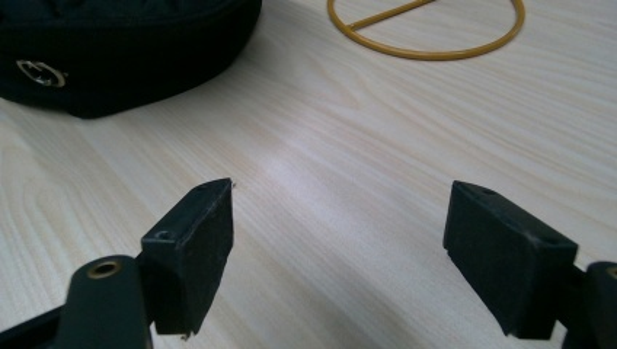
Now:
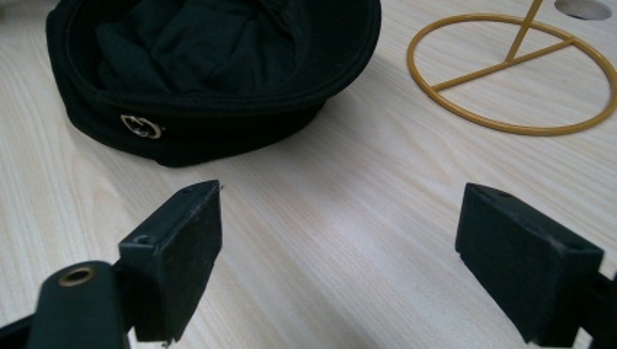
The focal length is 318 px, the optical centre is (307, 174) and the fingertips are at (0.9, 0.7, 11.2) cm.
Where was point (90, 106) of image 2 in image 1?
out of view
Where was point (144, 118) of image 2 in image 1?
[43, 63]
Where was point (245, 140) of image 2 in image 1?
[160, 86]
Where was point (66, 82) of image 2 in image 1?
out of view
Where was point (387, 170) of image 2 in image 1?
[300, 102]
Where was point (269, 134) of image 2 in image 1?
[186, 80]
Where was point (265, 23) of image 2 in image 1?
out of view
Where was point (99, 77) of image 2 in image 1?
out of view
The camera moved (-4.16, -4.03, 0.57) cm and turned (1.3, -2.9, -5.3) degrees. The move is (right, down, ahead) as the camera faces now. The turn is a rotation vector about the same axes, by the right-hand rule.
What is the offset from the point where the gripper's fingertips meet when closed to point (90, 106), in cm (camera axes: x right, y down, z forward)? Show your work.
Same point in image 1: out of view, so can't triangulate
Depth: about 21.0 cm
Right of the camera: about -14.5 cm
Down from the camera: about -4.5 cm
Offset = (right, down, depth) - fingertips = (-14.5, -4.5, 21.0) - (0.9, 0.7, 11.2) = (-15.4, -5.2, 9.8) cm
Between the fingers? no
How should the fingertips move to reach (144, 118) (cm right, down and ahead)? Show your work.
Same point in image 1: (43, 63)
Lens distortion: small
Corrected for the turn = (43, 63) rotated by (-1.3, 2.9, 5.3) degrees = (81, 53)
Parallax in y = 53 - 118 = -65 px
Pixels from centre = 53 - 174 = -121 px
Depth = (focal length * move down - pixels from centre * move ahead) / parallax = (318 * (-4.03) - (-121) * 0.57) / (-65) = (-1281.54 - (-68.97)) / (-65) = -1212.57 / (-65) = 18.7 cm
Right of the camera = (x - centre x) * depth / focal length = (144 - 307) * 18.7 / 318 = -9.6 cm
Down from the camera = (y - centre y) * depth / focal length = (118 - 174) * 18.7 / 318 = -3.3 cm
Offset = (right, down, depth) - fingertips = (-9.6, -3.3, 18.7) - (0.9, 0.7, 11.2) = (-10.5, -4.0, 7.5) cm
Between the fingers? no
